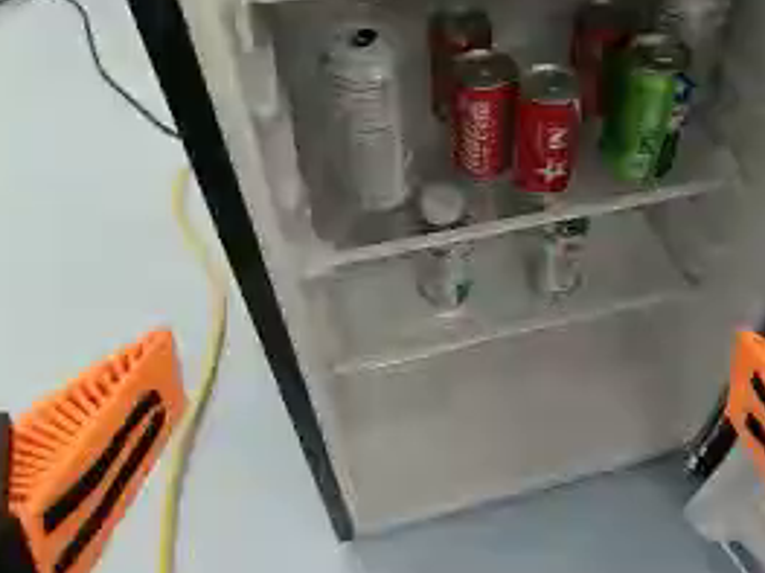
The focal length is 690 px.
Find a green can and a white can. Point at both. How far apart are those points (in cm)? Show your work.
Green can: at (650, 88), depth ≈ 54.7 cm
White can: at (359, 59), depth ≈ 49.5 cm
Difference in the image plane ≈ 22.2 cm
Depth difference = 54.7 - 49.5 = 5.2 cm
Distance = sqrt(difference in the image plane^2 + depth difference^2) = sqrt(22.2^2 + 5.2^2) = 22.8 cm
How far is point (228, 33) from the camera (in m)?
0.330
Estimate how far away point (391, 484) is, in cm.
80.6
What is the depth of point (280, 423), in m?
0.880
